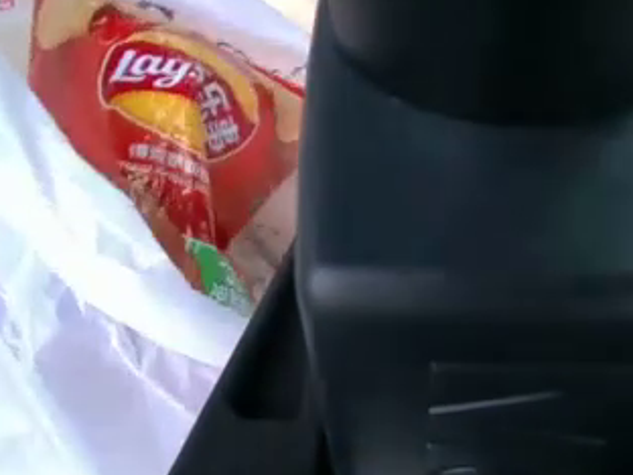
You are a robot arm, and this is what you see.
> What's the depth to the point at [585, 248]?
Around 5.0 centimetres.
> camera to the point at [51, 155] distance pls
Around 16.5 centimetres.
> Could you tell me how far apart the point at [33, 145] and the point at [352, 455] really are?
Around 12.5 centimetres.
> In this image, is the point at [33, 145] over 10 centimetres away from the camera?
Yes.
